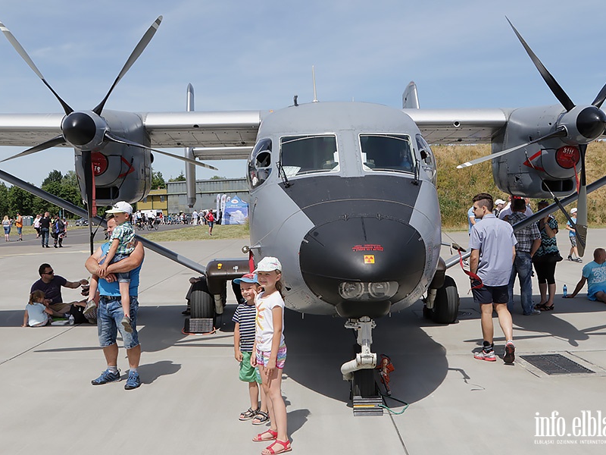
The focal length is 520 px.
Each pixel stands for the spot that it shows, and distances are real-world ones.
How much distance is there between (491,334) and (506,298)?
1.42 feet

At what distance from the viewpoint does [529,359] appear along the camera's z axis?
19.1 ft

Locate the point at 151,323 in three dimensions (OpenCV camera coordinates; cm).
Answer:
(-241, 153, 839)

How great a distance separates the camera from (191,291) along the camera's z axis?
7.80 m

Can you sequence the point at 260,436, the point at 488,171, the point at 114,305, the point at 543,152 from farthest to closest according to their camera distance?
1. the point at 488,171
2. the point at 543,152
3. the point at 114,305
4. the point at 260,436

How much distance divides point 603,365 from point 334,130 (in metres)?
3.82

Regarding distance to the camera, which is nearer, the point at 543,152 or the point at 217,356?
the point at 217,356

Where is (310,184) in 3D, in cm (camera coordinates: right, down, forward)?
(7, -41, 502)

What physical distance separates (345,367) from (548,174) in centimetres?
544

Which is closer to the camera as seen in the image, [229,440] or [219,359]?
[229,440]

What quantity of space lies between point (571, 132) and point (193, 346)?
5.85 meters

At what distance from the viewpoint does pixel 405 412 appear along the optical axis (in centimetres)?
434

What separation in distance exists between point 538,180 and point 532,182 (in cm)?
10

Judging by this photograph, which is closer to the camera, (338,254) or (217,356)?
(338,254)

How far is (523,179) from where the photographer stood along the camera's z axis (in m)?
8.30

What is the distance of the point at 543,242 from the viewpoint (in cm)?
864

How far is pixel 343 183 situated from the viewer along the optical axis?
4.94 meters

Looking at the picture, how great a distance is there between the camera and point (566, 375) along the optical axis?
5.20m

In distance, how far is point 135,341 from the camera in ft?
17.4

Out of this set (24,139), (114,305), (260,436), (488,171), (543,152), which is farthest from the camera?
(488,171)

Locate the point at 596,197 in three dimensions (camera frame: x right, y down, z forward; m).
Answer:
(19.51, -1.99, 34.26)

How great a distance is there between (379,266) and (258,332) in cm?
101

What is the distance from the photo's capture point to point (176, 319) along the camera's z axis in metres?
8.66
